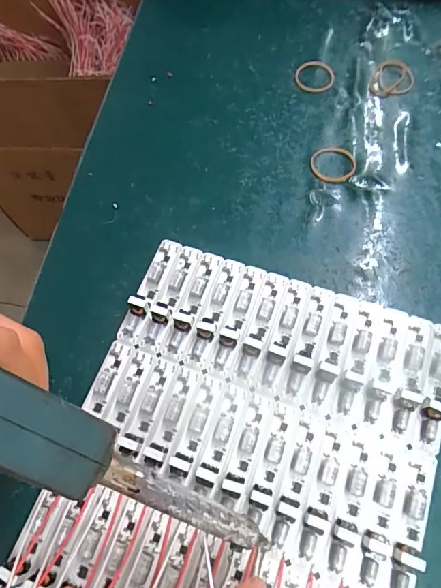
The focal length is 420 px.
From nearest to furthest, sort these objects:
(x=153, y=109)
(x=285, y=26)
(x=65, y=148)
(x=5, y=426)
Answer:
(x=5, y=426) → (x=153, y=109) → (x=285, y=26) → (x=65, y=148)

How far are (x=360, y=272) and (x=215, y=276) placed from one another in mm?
94

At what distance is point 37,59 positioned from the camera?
923 mm

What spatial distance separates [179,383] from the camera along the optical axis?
0.248 metres

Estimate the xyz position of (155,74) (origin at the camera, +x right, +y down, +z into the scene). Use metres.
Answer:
(-0.055, -0.183, 0.348)

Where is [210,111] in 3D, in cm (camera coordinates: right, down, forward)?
(-0.8, -14.5, 33.2)

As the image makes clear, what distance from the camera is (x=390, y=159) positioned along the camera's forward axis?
0.302m

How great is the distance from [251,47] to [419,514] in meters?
0.370

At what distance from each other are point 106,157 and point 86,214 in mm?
53

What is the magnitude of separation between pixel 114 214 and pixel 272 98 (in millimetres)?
156

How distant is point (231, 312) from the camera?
0.264m

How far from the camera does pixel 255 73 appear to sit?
34.7cm

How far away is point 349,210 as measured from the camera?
0.950ft

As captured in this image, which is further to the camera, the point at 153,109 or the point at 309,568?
the point at 153,109

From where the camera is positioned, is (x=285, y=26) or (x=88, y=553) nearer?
(x=88, y=553)

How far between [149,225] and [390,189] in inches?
6.76

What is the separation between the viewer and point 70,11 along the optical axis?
824mm

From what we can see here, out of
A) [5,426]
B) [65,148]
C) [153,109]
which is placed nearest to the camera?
[5,426]

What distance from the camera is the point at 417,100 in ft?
1.052

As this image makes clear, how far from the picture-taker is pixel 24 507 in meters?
0.228

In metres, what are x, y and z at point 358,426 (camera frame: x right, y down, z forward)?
(0.076, 0.073, 0.233)

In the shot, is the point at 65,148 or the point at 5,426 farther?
the point at 65,148

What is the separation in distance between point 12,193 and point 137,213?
2.383 ft
